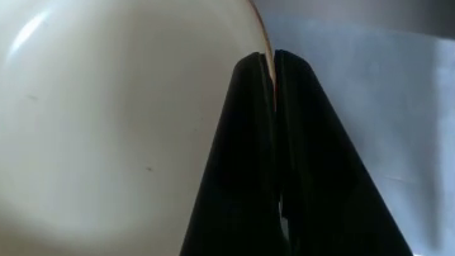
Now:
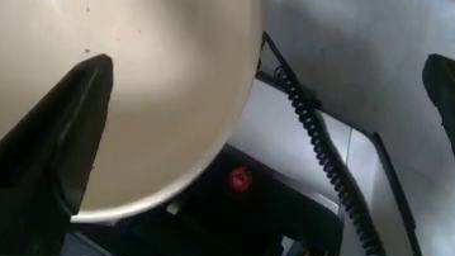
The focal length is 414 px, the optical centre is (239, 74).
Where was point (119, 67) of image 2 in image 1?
out of view
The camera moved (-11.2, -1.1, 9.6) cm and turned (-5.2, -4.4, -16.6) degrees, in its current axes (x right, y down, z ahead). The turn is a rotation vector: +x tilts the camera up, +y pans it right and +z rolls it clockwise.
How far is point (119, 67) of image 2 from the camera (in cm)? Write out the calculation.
Same point in image 1: out of view, so can't triangulate
Estimated depth ≈ 20.0 cm
